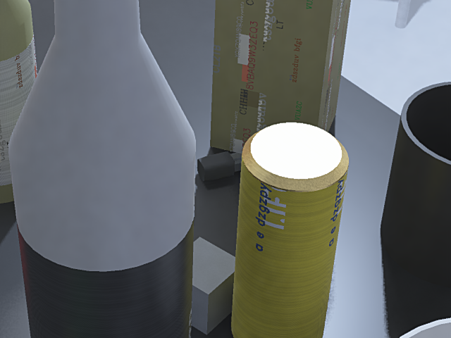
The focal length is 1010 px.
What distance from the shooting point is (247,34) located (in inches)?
25.58

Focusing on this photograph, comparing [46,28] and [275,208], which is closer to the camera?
[275,208]

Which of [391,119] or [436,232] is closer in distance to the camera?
[436,232]

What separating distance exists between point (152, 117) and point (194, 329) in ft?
0.750

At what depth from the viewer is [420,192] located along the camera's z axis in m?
0.588

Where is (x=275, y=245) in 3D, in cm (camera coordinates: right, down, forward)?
(2.5, 3.8, 50.4)

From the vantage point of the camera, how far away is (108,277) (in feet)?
1.335

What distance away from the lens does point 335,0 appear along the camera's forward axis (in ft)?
2.046

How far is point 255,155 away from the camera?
0.494 m

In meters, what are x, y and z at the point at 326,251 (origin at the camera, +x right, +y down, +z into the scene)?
(0.052, 0.042, 0.516)

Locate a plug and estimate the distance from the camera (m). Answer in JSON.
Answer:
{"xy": [219, 165], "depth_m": 0.680}

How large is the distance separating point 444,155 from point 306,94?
99 millimetres

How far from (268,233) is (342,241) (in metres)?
0.154

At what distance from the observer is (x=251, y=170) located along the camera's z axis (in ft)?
1.607

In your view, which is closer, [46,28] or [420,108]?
[420,108]

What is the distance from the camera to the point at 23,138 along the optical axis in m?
0.391

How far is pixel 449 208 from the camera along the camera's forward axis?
58.0cm

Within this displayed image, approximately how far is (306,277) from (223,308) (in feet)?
0.262
